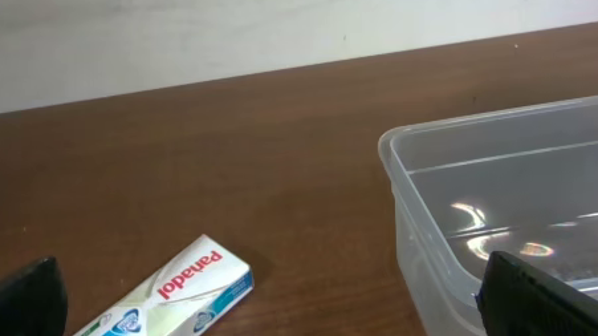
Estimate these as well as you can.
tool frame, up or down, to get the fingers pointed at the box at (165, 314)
down

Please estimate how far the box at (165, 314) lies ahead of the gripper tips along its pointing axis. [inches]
4.3 in

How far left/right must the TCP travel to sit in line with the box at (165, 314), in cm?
6.7 cm to the left

